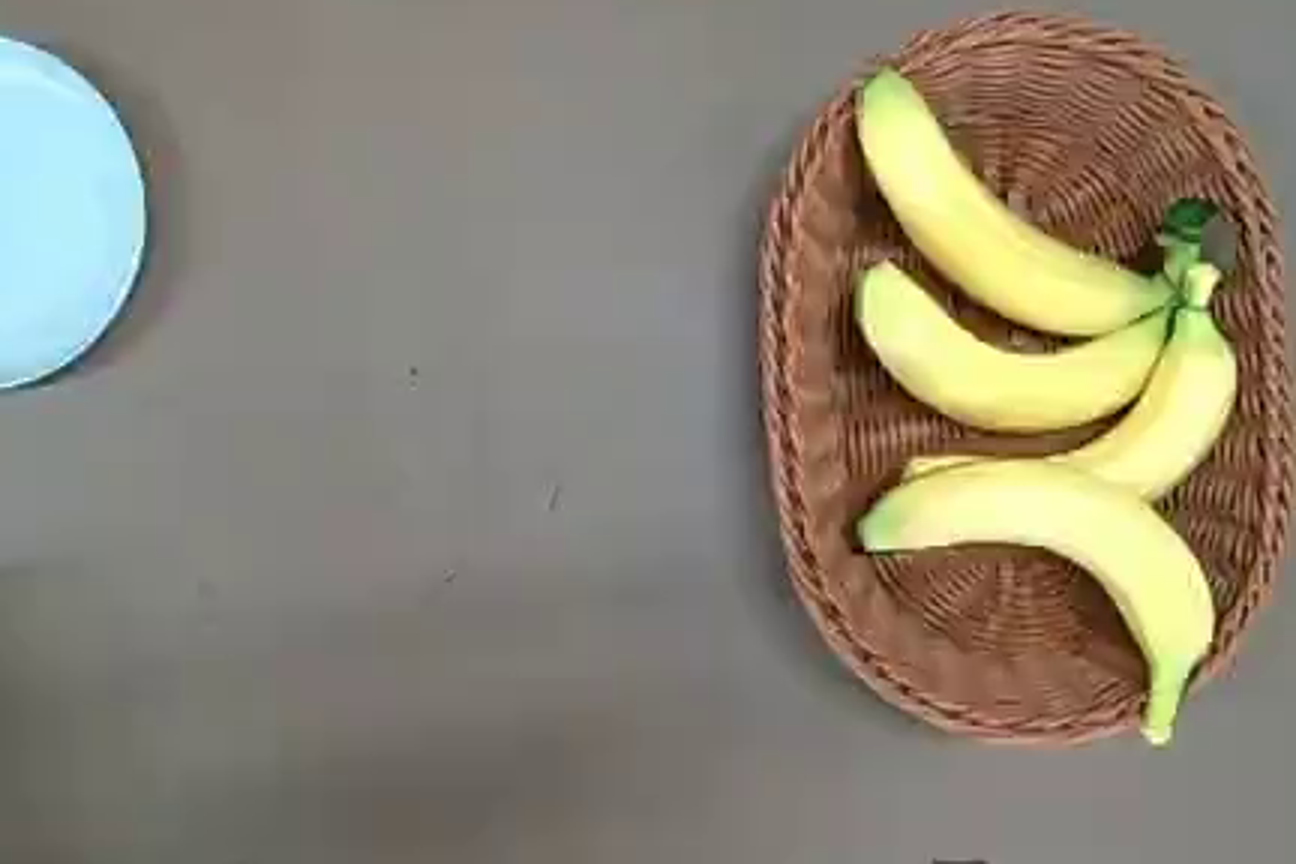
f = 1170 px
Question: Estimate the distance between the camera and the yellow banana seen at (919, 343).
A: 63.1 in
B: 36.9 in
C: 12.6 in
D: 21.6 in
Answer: D: 21.6 in

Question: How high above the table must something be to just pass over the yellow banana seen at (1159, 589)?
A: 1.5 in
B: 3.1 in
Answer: B: 3.1 in

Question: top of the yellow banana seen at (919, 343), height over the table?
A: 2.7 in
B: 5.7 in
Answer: A: 2.7 in

